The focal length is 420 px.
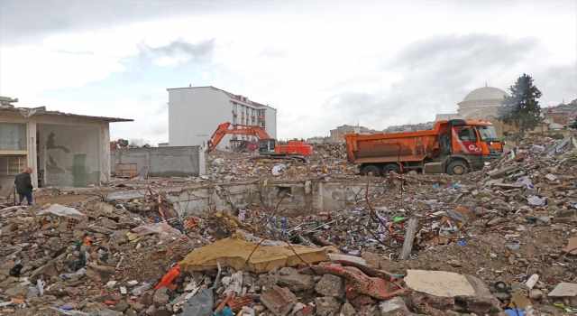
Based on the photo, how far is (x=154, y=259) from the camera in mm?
6137

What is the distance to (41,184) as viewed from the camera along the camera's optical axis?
15219mm

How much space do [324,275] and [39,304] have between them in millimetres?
3623

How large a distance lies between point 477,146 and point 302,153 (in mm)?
11283

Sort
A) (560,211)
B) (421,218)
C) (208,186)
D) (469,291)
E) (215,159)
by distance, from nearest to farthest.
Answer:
(469,291) → (560,211) → (421,218) → (208,186) → (215,159)

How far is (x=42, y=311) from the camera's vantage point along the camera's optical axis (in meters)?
5.04

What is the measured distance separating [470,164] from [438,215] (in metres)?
6.67

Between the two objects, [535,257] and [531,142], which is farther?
[531,142]

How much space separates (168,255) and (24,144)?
916cm

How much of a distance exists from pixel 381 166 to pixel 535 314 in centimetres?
1210

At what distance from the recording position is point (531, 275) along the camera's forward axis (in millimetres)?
5020

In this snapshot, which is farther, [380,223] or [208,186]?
[208,186]

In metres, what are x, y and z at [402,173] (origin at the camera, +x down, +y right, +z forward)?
(0.57, 4.10, 15.10)

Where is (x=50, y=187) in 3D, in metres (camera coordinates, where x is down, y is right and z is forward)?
(1.01, -8.24, 14.50)

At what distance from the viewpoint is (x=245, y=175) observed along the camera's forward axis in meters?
19.8

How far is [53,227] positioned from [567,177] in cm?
1035

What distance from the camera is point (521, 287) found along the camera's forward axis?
15.5 feet

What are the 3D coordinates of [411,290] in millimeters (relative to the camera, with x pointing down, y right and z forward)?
(1390, 1295, 4418)

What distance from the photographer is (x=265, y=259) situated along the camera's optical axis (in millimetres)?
4871

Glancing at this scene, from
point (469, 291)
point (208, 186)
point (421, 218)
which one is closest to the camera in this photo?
point (469, 291)

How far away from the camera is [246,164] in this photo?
22.3m

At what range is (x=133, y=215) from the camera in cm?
938

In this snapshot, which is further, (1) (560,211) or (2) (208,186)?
(2) (208,186)
